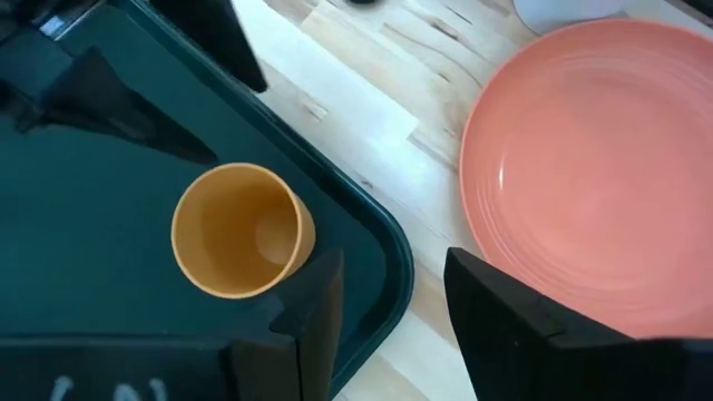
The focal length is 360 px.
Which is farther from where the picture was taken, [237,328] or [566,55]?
[566,55]

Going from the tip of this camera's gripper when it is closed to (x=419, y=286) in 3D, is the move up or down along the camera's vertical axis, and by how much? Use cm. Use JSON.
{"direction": "down", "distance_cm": 5.1}

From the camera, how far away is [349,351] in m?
0.287

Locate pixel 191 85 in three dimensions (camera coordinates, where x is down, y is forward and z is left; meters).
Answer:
(-0.112, 0.341, 0.160)

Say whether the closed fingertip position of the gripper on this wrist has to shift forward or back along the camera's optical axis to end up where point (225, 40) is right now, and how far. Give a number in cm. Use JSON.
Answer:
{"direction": "forward", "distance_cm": 8.7}

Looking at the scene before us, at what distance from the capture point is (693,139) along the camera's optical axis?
0.300m

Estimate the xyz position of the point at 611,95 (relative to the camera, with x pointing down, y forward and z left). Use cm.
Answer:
(-9.3, 31.0, -21.7)

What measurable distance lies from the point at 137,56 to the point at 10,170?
0.163 metres

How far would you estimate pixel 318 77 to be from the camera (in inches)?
13.16

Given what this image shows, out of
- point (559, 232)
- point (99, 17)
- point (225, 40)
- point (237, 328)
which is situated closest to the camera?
point (237, 328)

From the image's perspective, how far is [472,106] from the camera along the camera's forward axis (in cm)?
29.0

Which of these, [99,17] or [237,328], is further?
[99,17]

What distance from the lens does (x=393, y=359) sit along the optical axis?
29.5cm

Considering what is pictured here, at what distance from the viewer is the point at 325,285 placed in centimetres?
8.5

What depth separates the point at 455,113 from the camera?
319 millimetres

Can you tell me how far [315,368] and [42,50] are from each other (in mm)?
152

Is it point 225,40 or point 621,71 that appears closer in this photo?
point 225,40

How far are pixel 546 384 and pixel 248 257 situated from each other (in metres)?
0.258

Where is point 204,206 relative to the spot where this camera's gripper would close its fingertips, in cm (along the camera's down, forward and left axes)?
(-1.6, 12.6, 11.2)

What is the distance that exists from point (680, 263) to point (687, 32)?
0.599 feet

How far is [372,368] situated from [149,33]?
1.232ft

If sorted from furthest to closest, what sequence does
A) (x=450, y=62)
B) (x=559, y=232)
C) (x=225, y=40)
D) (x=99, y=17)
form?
1. (x=99, y=17)
2. (x=450, y=62)
3. (x=559, y=232)
4. (x=225, y=40)

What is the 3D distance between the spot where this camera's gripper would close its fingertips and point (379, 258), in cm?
19.8

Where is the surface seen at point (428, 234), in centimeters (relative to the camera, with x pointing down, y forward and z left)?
(2.6, 30.7, -5.8)

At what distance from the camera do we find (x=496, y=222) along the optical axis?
0.985ft

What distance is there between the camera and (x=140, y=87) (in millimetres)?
346

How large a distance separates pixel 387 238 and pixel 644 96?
0.253 metres
